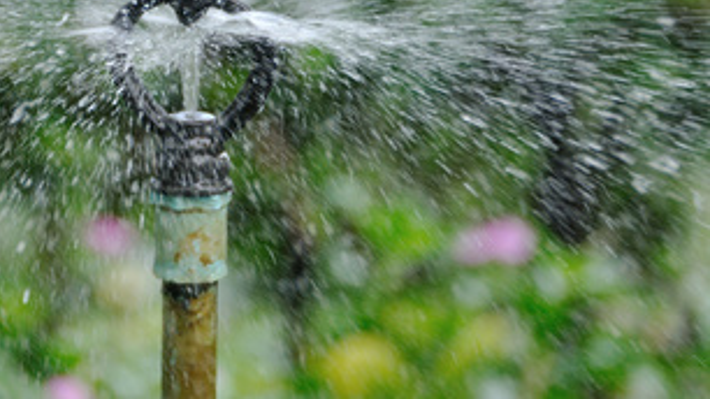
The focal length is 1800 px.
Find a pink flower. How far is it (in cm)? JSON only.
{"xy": [497, 242], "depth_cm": 79.0}
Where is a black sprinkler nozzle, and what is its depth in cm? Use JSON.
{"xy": [189, 12], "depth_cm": 60.6}
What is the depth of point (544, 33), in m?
0.806
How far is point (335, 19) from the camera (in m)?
0.808
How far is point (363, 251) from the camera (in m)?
0.798
